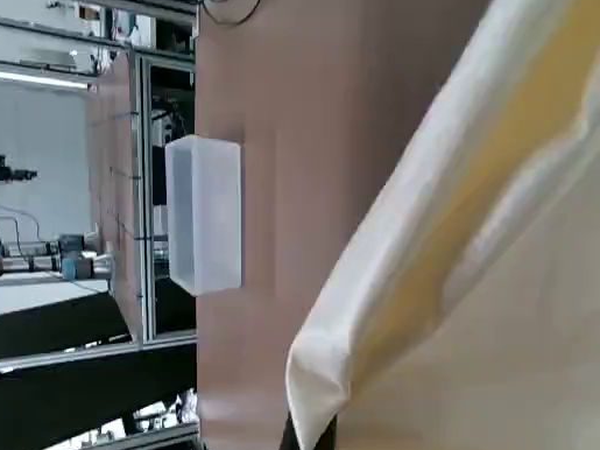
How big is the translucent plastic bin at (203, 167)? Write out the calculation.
Actual size: about 30.2 cm
Opposite edges: (203, 138), (203, 293)
Size in the image = 293 - 138 = 155 px
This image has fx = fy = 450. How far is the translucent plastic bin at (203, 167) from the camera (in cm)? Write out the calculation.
Distance = focal length * actual size / size in the image = 450 * 30.2 / 155 = 87.7 cm
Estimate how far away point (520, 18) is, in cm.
14.4
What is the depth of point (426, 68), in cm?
45.9
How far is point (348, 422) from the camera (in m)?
0.177
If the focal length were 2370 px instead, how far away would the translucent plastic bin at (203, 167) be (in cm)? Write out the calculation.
Distance = focal length * actual size / size in the image = 2370 * 30.2 / 155 = 461.8 cm
